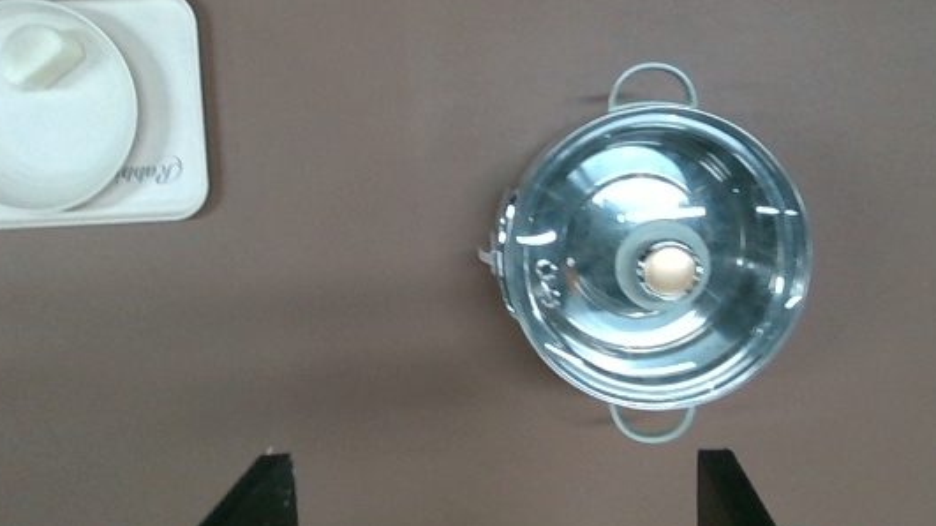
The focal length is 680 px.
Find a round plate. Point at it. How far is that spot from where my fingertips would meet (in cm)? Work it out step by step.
Where the fingertips would meet: at (496, 463), depth ≈ 16.4 cm
Round plate: at (53, 145), depth ≈ 65.9 cm
Ahead = object depth - fingertip depth = 65.9 - 16.4 = 49.5 cm
Right of the fingertips ≈ -46.5 cm
Down from the fingertips ≈ -12.7 cm
Distance = sqrt(ahead^2 + right^2 + down^2) = sqrt(49.5^2 + (-46.5)^2 + (-12.7)^2) = 69.1 cm
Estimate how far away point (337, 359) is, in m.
0.674
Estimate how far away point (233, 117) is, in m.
0.660
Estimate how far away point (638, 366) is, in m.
0.584
